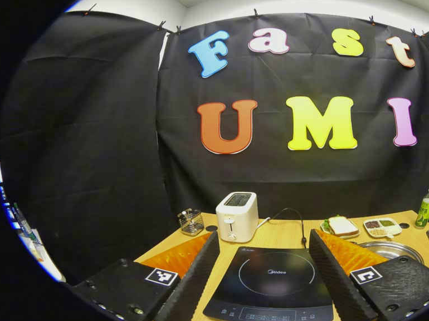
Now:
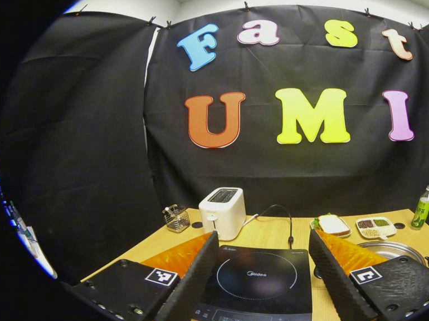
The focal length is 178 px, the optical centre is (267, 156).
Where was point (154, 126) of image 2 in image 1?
[165, 131]
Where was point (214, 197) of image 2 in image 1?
[229, 201]
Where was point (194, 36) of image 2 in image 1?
[205, 42]
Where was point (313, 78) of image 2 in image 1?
[322, 86]
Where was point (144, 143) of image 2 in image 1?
[155, 148]
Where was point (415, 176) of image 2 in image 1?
[418, 179]
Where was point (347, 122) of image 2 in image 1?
[354, 129]
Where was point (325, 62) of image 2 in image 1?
[332, 70]
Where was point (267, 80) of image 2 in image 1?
[278, 88]
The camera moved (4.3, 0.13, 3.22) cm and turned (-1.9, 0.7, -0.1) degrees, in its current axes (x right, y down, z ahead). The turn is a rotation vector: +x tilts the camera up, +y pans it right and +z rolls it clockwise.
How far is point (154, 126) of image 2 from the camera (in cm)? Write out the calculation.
In image 1: (165, 131)
Lens distortion: too large to triangulate
Depth by eye ≈ 79.5 cm
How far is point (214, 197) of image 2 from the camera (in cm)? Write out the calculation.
In image 1: (229, 201)
Lens distortion: too large to triangulate
Depth by eye ≈ 61.6 cm
